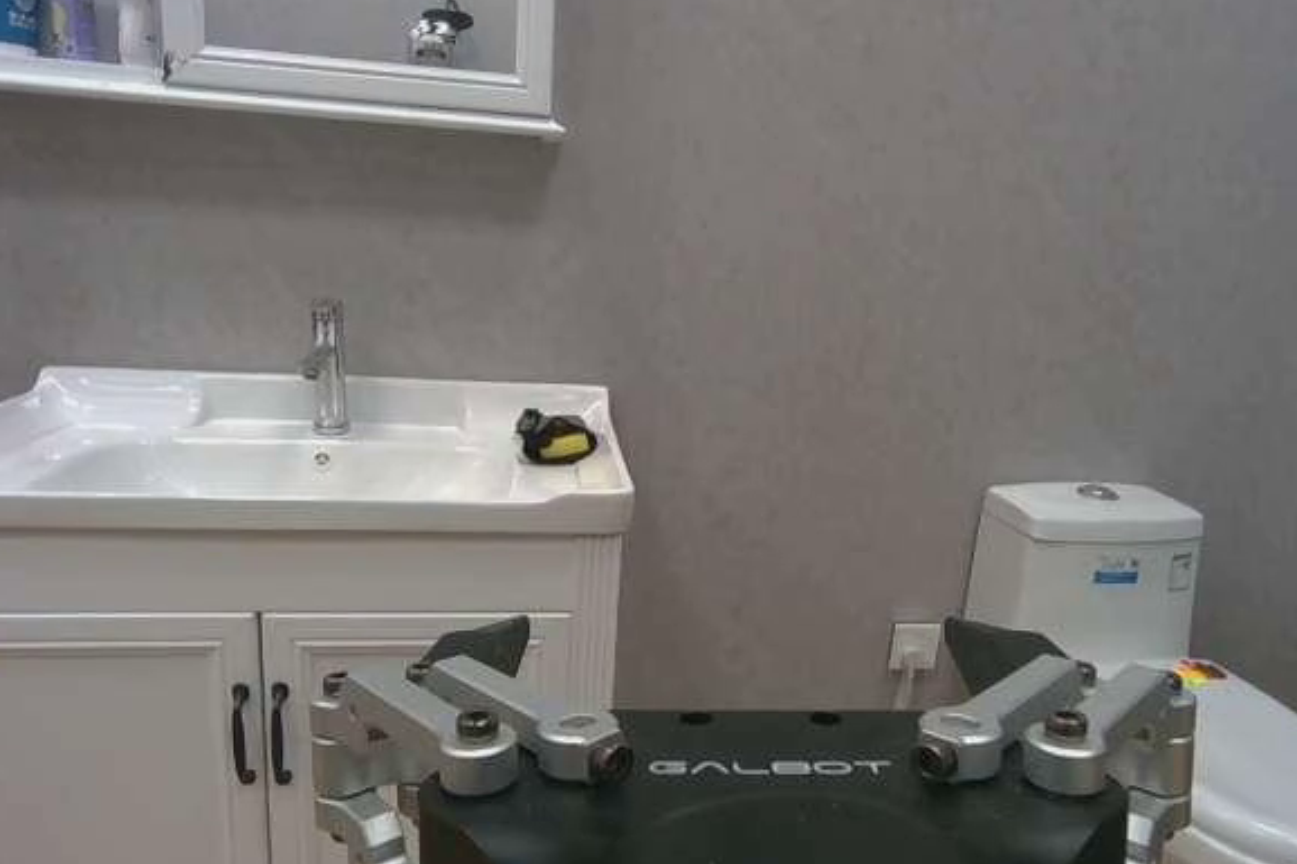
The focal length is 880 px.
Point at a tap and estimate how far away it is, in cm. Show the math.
Location: (319, 369)
Edge pixels: (319, 299), (327, 433)
Span in the image = √((327 - 319)² + (433 - 299)²) = 134 px
True span ≈ 19.5 cm
Depth = focal length × true span / span in the image = 880 × 19.5 / 134 = 128.1 cm
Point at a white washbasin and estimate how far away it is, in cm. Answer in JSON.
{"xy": [176, 449], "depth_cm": 119.1}
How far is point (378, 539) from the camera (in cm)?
92.8
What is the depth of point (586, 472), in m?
1.133
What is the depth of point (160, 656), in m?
0.922
